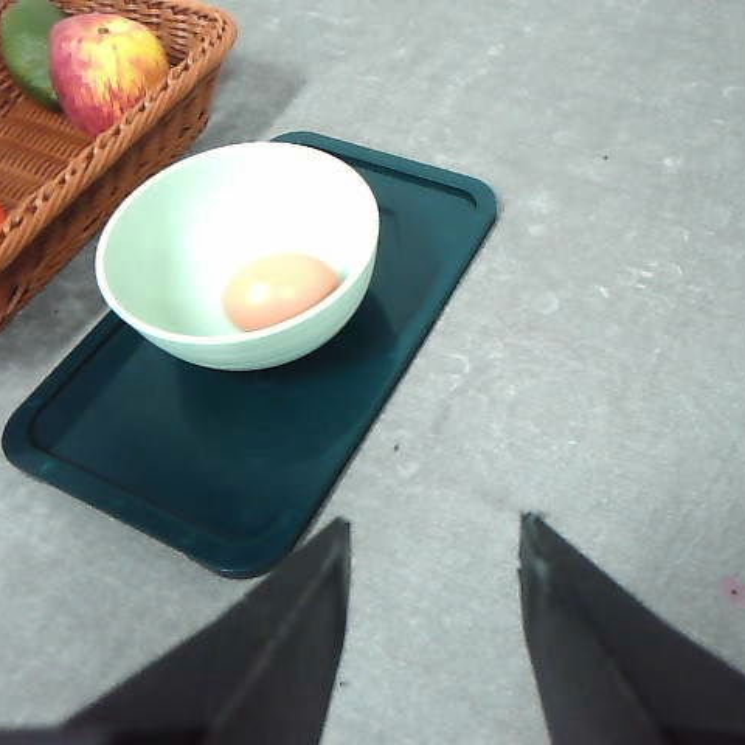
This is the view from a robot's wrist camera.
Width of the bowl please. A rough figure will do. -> approx. 13 centimeters
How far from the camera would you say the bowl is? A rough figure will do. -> approx. 38 centimeters
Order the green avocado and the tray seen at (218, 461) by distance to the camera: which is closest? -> the tray
